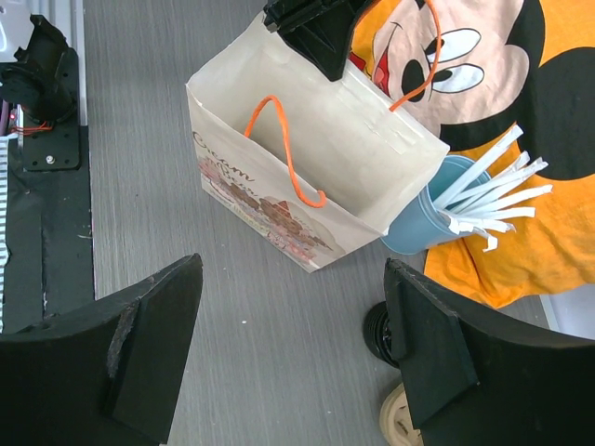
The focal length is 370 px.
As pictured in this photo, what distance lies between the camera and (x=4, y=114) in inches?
20.21

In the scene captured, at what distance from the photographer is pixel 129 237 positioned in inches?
20.02

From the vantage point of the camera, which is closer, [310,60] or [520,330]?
[520,330]

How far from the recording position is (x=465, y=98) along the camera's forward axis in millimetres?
515

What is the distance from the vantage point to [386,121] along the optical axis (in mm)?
350

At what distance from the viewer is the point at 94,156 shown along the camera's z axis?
52.6cm

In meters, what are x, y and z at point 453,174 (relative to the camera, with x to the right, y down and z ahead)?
(0.215, -0.067, 0.504)

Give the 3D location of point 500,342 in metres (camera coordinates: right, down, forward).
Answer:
(0.036, 0.021, 0.065)

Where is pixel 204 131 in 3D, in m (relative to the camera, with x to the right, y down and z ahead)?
(-0.085, -0.082, 0.328)

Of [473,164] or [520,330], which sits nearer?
[520,330]

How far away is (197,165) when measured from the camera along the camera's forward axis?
55.6 cm

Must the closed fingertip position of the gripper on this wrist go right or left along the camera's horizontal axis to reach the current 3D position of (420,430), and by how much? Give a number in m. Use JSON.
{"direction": "right", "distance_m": 0.038}

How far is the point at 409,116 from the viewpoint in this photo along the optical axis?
34.6 centimetres

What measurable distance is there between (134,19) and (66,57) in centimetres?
12.6

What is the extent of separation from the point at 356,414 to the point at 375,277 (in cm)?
20.0

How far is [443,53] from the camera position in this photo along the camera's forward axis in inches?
20.56

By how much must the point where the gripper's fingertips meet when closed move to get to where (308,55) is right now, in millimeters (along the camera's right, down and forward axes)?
(11, -168, 176)

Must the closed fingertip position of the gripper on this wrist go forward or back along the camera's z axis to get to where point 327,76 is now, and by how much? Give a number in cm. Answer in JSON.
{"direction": "forward", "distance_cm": 19.7}

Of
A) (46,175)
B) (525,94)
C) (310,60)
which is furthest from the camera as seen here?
(46,175)

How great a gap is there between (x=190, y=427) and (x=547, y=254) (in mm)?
529

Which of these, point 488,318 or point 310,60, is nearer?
point 488,318

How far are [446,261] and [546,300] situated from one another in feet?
0.68

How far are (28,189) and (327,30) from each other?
45.3 cm

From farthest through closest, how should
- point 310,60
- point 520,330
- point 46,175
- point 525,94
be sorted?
point 46,175 → point 525,94 → point 310,60 → point 520,330

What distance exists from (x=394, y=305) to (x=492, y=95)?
0.47 meters

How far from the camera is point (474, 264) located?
23.38 inches

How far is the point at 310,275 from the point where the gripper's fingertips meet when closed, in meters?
0.41
